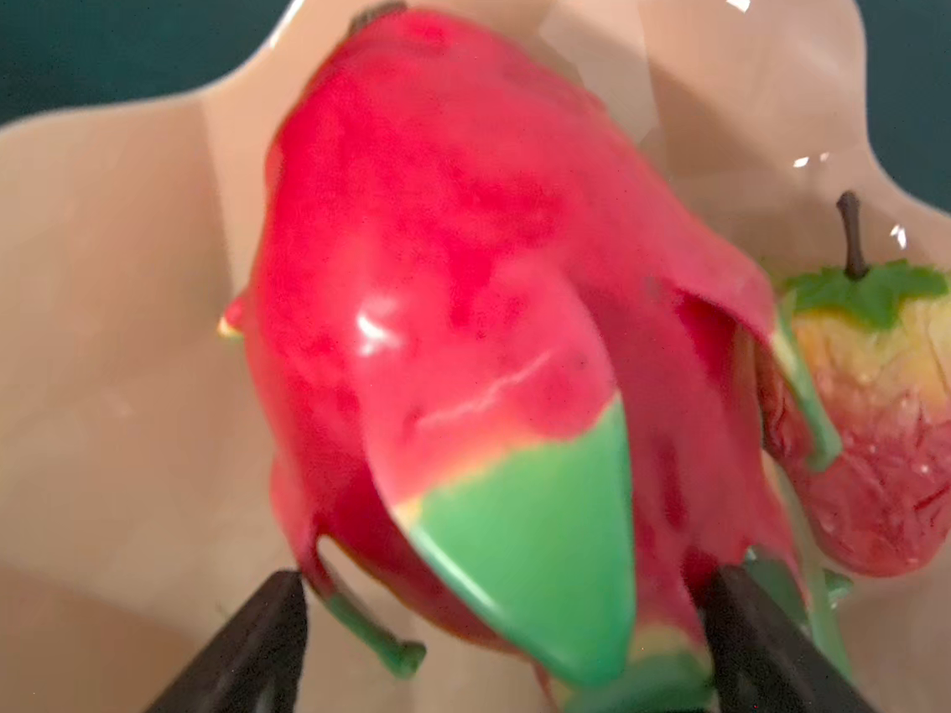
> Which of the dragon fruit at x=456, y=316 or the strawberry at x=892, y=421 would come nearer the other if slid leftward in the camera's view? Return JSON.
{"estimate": "the strawberry"}
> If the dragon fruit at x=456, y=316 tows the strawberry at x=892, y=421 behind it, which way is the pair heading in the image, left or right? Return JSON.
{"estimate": "left"}
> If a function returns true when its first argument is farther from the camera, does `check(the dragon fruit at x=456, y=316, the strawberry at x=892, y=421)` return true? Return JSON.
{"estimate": "no"}
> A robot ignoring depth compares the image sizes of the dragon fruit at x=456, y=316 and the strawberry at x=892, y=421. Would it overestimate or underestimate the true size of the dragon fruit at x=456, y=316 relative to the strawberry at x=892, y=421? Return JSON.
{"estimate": "overestimate"}
